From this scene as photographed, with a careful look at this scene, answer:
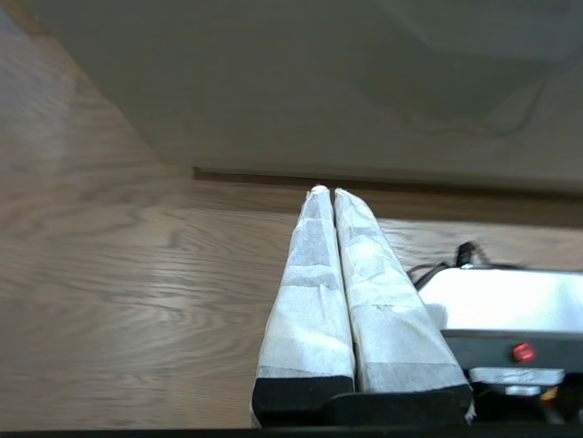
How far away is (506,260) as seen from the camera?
2.815 ft

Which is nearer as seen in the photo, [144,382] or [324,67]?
[324,67]

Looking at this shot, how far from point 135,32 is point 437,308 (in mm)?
550

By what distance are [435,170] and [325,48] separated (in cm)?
40.2

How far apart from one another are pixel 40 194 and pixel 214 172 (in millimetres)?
389

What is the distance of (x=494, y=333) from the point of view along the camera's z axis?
22.84 inches

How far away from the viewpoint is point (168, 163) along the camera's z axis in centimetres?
83.3

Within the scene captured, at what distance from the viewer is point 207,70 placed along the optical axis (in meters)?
0.532

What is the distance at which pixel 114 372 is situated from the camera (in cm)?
79.8

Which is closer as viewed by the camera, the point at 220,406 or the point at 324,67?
the point at 324,67

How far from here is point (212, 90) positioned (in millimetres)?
575

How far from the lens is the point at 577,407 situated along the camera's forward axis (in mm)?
582

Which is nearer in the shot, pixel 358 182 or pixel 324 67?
pixel 324 67

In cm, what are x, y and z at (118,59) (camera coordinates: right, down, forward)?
(-22.6, -20.8, 51.9)

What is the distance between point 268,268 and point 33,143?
0.616 metres

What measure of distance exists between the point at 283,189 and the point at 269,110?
0.292m

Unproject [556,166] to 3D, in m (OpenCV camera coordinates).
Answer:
(0.506, -0.099, 0.744)

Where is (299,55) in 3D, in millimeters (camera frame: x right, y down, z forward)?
(11, -204, 497)

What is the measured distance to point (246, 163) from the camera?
806 mm

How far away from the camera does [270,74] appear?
0.536m

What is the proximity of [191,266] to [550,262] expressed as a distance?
0.785 m
